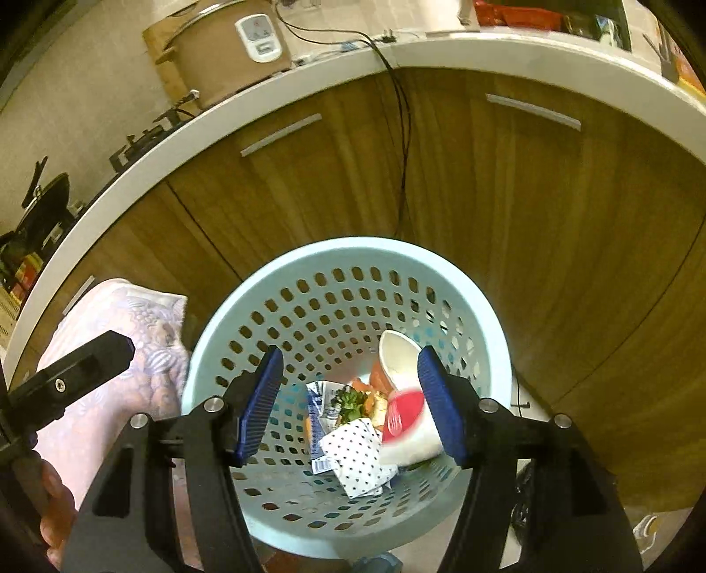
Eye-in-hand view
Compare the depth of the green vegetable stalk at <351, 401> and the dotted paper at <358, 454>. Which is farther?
The green vegetable stalk.
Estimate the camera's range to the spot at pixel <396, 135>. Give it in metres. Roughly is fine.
Around 0.46 metres.
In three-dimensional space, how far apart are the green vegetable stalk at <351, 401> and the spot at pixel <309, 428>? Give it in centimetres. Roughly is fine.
Around 7 centimetres.
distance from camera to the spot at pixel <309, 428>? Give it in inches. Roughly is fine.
Around 13 inches.
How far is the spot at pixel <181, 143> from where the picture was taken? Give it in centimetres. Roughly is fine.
Around 30 centimetres.
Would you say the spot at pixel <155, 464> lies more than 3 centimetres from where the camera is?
Yes.
